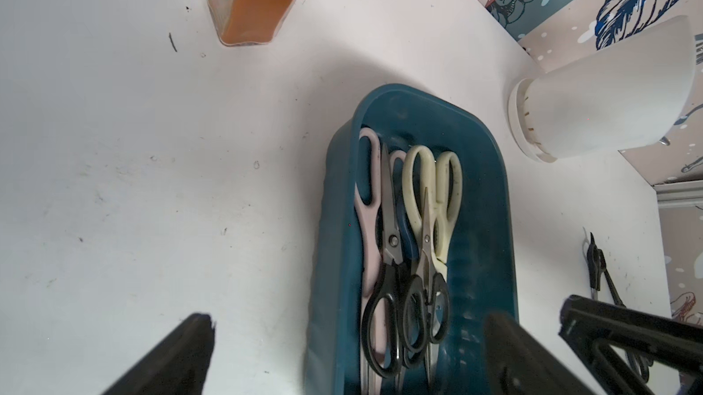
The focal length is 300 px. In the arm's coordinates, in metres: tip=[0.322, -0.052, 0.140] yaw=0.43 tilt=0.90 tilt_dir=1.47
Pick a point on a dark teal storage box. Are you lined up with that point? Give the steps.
Dark teal storage box: pixel (412, 119)
Going straight down, the gripper lands at: (245, 283)
Gap right in the image ~ 0.121 m
Gap up in the image ~ 0.122 m
Image right, in the arm's axes = (cos(yaw), sin(yaw)) = (cos(0.43), sin(0.43)) = (0.909, 0.417)
Image up, in the arm's axes = (-sin(yaw), cos(yaw)) = (-0.417, 0.909)
Move = gap right * image right + gap up * image up = 0.121 * (0.909, 0.417) + 0.122 * (-0.417, 0.909) = (0.059, 0.161) m
Goal = tip + move = (0.322, -0.052) + (0.059, 0.161) = (0.381, 0.109) m
Length of the move = sqrt(0.059**2 + 0.161**2) = 0.171 m
Lined up (within 0.02 m)? 0.171 >= 0.02, so no
